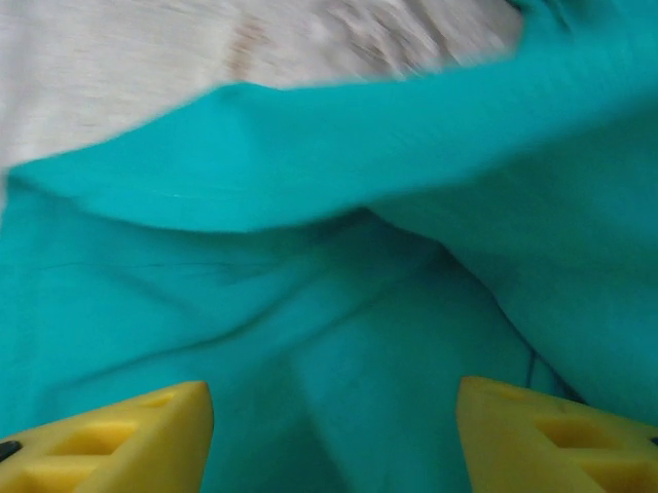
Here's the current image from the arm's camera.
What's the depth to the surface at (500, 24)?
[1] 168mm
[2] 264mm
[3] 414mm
[2]
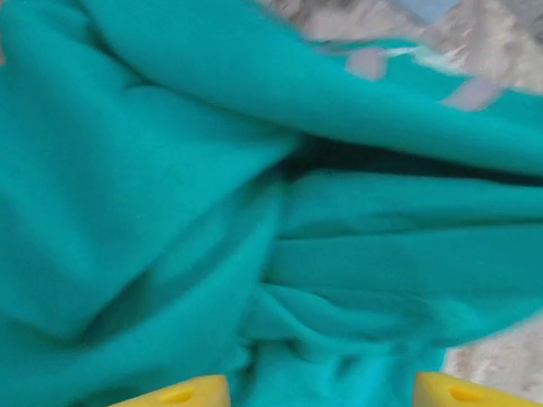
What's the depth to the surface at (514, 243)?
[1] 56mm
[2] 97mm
[2]
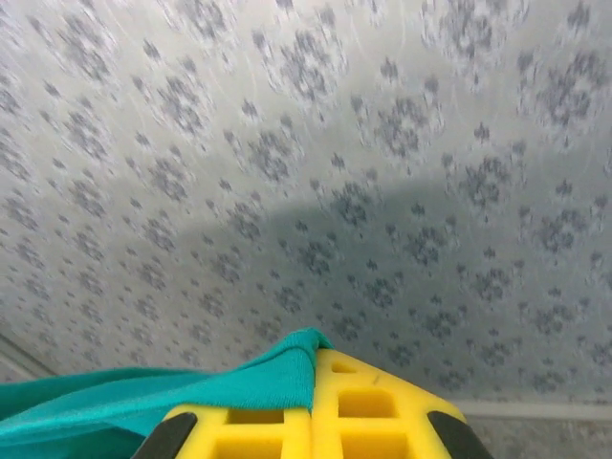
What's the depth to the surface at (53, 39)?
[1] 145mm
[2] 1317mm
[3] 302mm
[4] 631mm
[3]
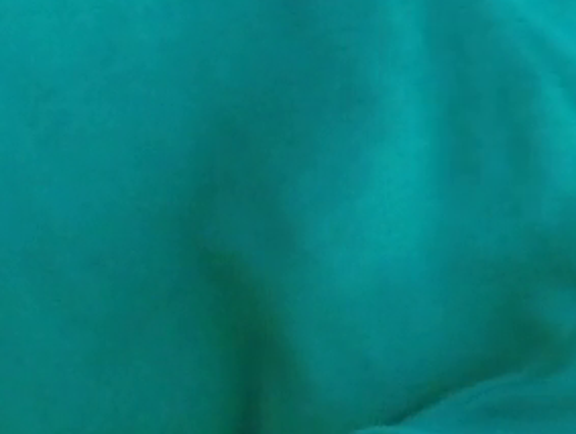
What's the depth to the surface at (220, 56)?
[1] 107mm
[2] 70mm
[1]
